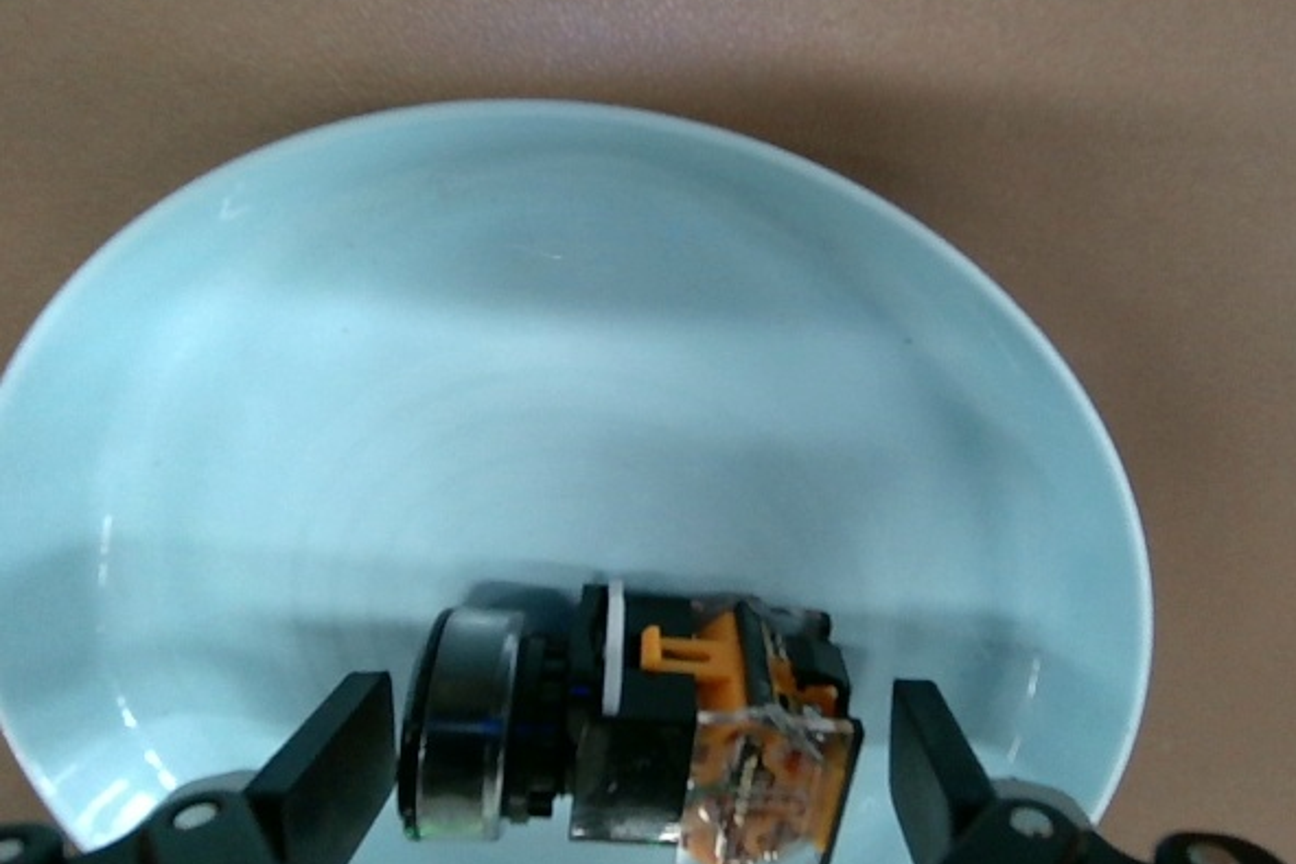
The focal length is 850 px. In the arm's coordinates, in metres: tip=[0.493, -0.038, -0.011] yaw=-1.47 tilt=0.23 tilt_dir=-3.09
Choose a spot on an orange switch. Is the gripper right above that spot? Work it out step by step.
Orange switch: at (635, 738)
Where the gripper would land: (650, 698)
Offset right in the picture ≈ 0.000 m
Offset up in the picture ≈ 0.022 m, after correcting for the viewing angle (in raw pixels, the point is below the landing spot)
Picture right, in the arm's axes = (cos(yaw), sin(yaw)) = (cos(-1.47), sin(-1.47)) = (0.101, -0.995)
Picture up, in the arm's axes = (-sin(yaw), cos(yaw)) = (0.995, 0.101)
Move = offset right × picture right + offset up × picture up = 0.000 × (0.101, -0.995) + 0.022 × (0.995, 0.101) = (0.022, 0.002) m
Target = tip + move = (0.493, -0.038) + (0.022, 0.002) = (0.515, -0.036) m
Length of the move = √(0.022² + 0.002²) = 0.022 m
Lined up (within 0.02 m)? 0.022 ≥ 0.02, so no
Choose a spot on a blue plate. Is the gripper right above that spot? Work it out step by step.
Blue plate: at (263, 410)
Where the gripper would land: (650, 698)
Offset right in the picture ≈ -0.060 m
Offset up in the picture ≈ 0.063 m
Picture right, in the arm's axes = (cos(yaw), sin(yaw)) = (cos(-1.47), sin(-1.47)) = (0.101, -0.995)
Picture up, in the arm's axes = (-sin(yaw), cos(yaw)) = (0.995, 0.101)
Move = offset right × picture right + offset up × picture up = -0.060 × (0.101, -0.995) + 0.063 × (0.995, 0.101) = (0.057, 0.066) m
Target = tip + move = (0.493, -0.038) + (0.057, 0.066) = (0.550, 0.028) m
Length of the move = √(0.057² + 0.066²) = 0.087 m
Lined up (within 0.02 m)? 0.087 ≥ 0.02, so no
